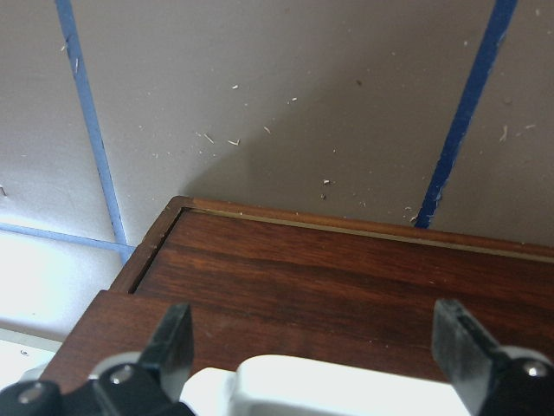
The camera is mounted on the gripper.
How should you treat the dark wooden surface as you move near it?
Move gently and avoid scratching its finish.

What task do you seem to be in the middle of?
I can't tell for sure, but I seem to be working with a white object over a dark brown wooden piece.

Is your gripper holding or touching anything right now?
There is a smooth white object between my black fingers, but I can't tell whether they are gripping it.

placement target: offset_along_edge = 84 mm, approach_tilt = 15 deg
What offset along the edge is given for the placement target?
The offset along the edge is 84 mm.

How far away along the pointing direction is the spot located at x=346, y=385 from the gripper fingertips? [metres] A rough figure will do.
0.01 meters.

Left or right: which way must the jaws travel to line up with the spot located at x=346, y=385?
Right.

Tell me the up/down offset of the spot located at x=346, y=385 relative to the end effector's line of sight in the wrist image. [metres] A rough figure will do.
Down 0.04 meters.

